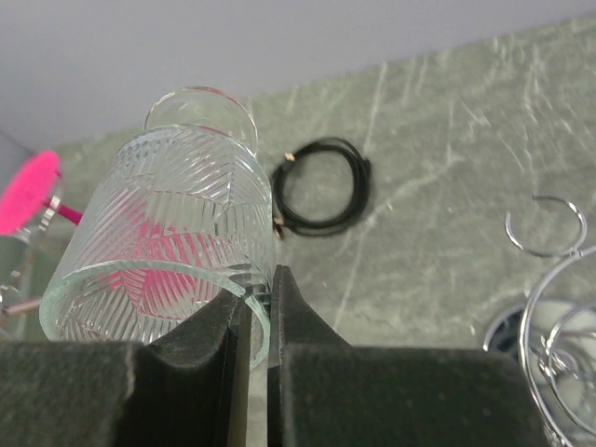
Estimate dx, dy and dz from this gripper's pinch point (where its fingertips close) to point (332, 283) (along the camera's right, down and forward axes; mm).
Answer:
(60, 64, 405)

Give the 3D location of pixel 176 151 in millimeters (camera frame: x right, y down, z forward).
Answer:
(-42, -25, 138)

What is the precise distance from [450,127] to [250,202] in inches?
20.42

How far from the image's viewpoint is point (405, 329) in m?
0.503

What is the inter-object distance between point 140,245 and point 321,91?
0.621 m

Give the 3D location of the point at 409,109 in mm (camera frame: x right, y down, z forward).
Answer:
(167, -172, 615)

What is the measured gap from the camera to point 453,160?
563mm

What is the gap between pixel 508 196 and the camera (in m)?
0.522

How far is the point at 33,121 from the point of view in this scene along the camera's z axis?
0.808 m

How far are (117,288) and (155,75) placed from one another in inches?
25.29

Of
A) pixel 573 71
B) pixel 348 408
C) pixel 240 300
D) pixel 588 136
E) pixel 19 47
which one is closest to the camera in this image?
pixel 348 408

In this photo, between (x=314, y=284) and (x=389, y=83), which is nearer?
(x=314, y=284)

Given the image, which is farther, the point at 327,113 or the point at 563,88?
the point at 327,113

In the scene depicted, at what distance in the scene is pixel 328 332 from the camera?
85 millimetres

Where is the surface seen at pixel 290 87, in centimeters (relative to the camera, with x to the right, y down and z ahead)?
(-1.5, -24.0, 70.9)

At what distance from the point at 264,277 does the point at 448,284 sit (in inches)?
16.98

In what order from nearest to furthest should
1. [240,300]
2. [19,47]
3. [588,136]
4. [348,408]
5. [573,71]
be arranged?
1. [348,408]
2. [240,300]
3. [588,136]
4. [573,71]
5. [19,47]

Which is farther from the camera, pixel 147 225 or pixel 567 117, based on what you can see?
pixel 567 117

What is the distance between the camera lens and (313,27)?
0.601 metres

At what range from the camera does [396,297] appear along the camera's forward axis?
52.0 cm

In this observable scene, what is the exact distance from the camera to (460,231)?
525mm

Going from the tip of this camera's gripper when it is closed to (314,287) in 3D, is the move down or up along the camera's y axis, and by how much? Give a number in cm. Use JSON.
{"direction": "down", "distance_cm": 7.0}

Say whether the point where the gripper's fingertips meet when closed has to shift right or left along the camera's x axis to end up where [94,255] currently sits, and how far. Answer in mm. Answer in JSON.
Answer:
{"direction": "left", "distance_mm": 45}

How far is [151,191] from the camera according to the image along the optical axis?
12.4 cm

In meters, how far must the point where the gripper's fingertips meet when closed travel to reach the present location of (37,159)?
0.276

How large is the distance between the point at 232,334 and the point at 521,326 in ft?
1.512

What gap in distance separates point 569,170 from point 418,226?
0.191 metres
